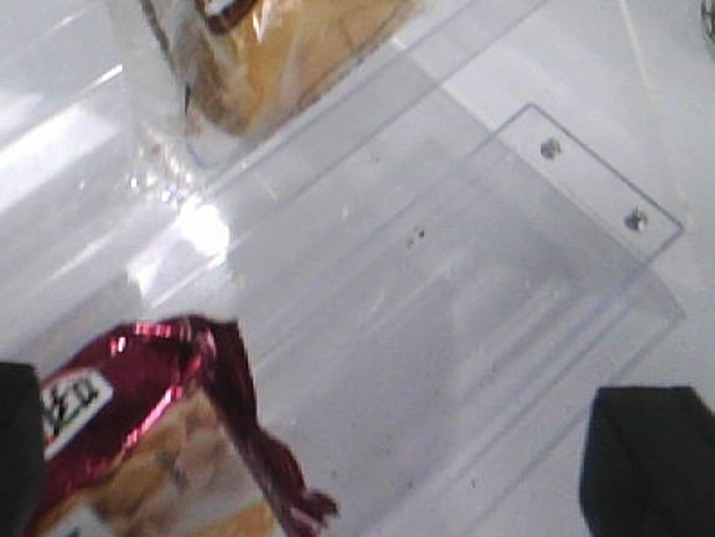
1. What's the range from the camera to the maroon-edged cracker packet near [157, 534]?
Roughly 22.3 cm.
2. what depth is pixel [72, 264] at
36.1 cm from the camera.
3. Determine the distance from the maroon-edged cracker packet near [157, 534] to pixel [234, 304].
roughly 14.2 cm
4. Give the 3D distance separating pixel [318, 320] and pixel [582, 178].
It's about 13.3 cm.
